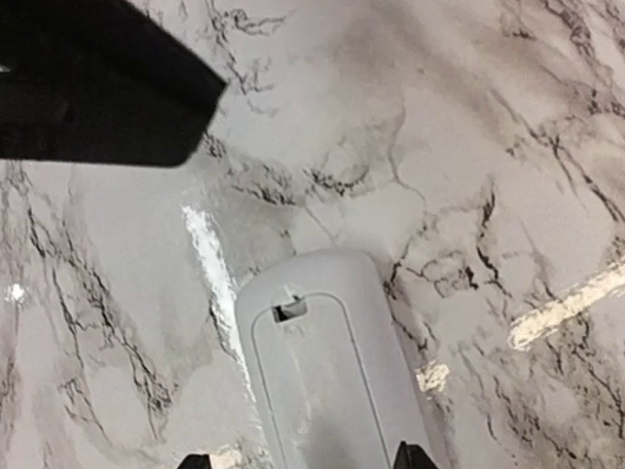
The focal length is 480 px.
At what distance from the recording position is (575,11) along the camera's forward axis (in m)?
0.138

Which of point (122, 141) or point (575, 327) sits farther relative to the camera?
point (575, 327)

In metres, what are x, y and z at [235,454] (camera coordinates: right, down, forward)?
(-0.025, 0.073, 0.146)

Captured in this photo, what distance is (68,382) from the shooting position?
0.176 metres

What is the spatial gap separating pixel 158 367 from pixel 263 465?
0.173 feet

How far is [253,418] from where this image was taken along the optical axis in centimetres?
14.7

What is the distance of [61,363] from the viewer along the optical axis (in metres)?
0.180

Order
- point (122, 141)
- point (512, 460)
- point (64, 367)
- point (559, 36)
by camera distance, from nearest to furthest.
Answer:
point (122, 141), point (512, 460), point (559, 36), point (64, 367)

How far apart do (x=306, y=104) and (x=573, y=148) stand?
9.2 centimetres

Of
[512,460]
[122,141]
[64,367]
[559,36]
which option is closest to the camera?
[122,141]

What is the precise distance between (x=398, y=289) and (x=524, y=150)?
0.058 meters

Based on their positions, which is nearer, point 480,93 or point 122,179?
point 480,93

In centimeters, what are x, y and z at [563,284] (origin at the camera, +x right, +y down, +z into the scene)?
(7.2, 1.4, 12.4)

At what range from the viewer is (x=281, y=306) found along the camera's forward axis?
12.9 centimetres

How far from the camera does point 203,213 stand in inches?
6.67

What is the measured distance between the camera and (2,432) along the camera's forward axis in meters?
0.186

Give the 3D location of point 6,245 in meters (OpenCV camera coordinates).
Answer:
(-0.156, 0.006, 0.209)

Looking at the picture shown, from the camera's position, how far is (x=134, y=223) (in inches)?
7.10

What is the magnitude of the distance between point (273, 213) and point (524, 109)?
0.090 m

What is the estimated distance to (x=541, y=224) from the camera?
13.0 cm

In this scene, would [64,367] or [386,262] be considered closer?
[386,262]

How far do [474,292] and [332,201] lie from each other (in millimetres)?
54
